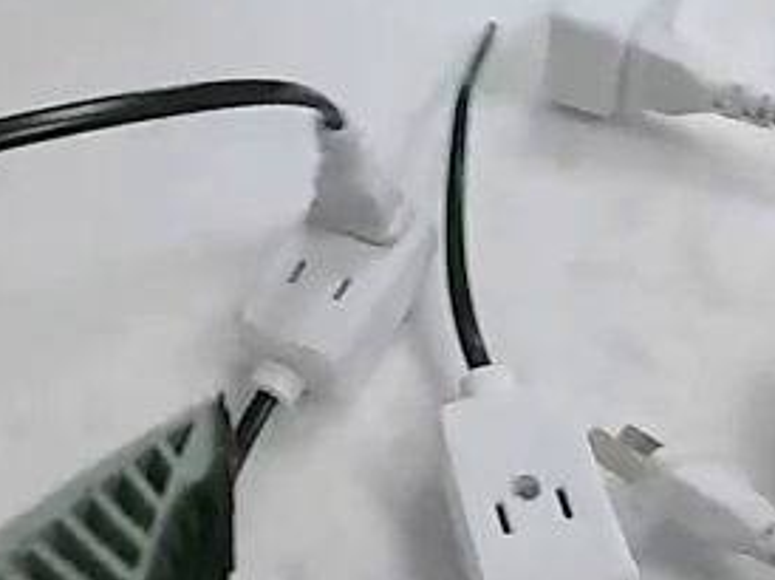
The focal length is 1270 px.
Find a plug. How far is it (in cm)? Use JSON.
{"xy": [550, 567], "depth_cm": 25.0}
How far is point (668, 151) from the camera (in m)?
0.340
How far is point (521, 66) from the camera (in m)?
0.370
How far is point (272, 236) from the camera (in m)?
0.335
